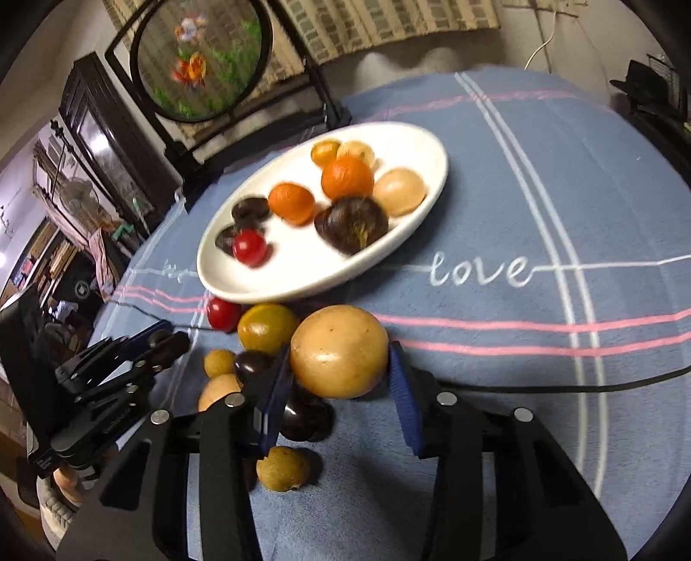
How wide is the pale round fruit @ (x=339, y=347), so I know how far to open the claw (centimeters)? Somewhere near 4.3 centimeters.
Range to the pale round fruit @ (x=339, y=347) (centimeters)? Depth: 10.5 centimeters.
